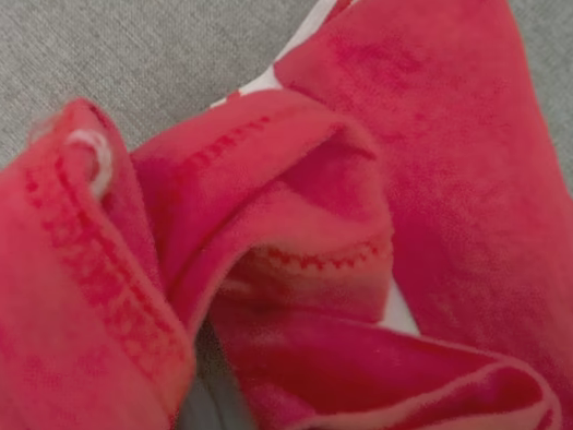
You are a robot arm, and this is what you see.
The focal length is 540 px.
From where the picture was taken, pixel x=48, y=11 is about 15.5 cm away.
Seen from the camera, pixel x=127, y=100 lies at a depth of 15.7 cm.
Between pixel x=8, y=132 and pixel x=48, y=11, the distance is 4.2 cm.
